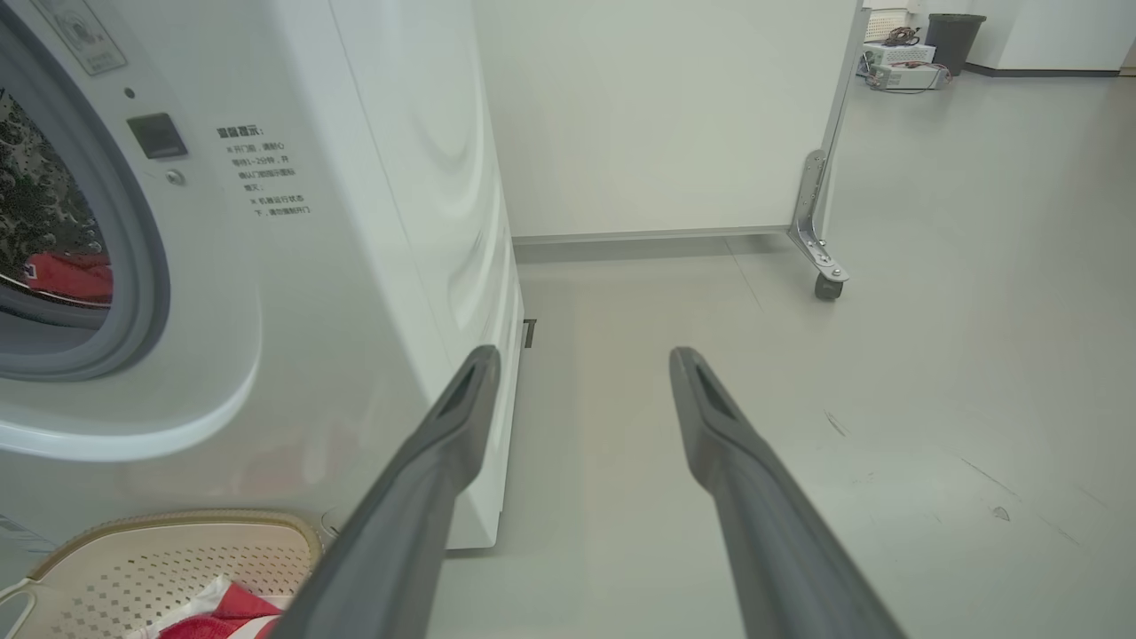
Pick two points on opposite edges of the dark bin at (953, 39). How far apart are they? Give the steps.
Real size ≈ 22.9 cm
Edges: (927, 27), (971, 47)
Size in the image = √((971 - 927)² + (47 - 27)²) = 48 px
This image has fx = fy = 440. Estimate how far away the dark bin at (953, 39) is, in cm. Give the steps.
Depth = focal length · real size / size in the image = 440 · 22.9 / 48 = 209.9 cm
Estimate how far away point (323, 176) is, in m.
0.20
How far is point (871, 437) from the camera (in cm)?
55.4
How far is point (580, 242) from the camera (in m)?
1.00
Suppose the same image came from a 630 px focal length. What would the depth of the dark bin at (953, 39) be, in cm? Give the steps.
Depth = focal length · real size / size in the image = 630 · 22.9 / 48 = 300.6 cm
